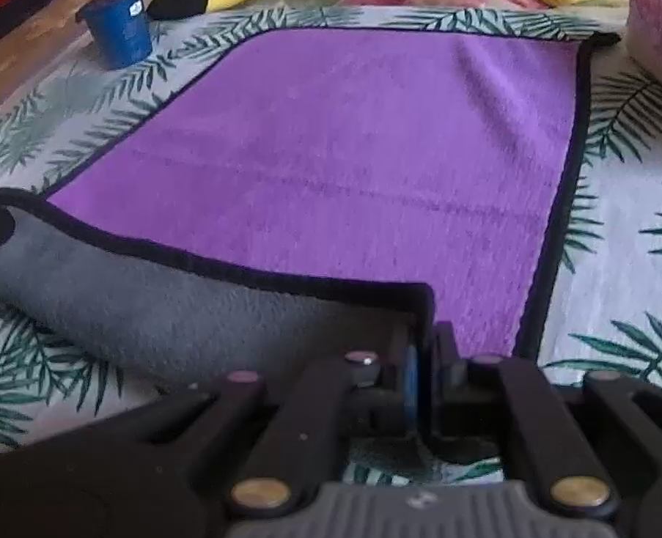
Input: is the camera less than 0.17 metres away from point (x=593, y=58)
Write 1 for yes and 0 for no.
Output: 0
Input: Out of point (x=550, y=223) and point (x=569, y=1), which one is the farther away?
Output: Farther: point (x=569, y=1)
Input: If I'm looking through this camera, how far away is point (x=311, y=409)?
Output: Around 0.080 metres.
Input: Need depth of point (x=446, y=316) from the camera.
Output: Depth: 0.197 metres.
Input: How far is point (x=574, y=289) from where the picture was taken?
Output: About 0.195 metres.
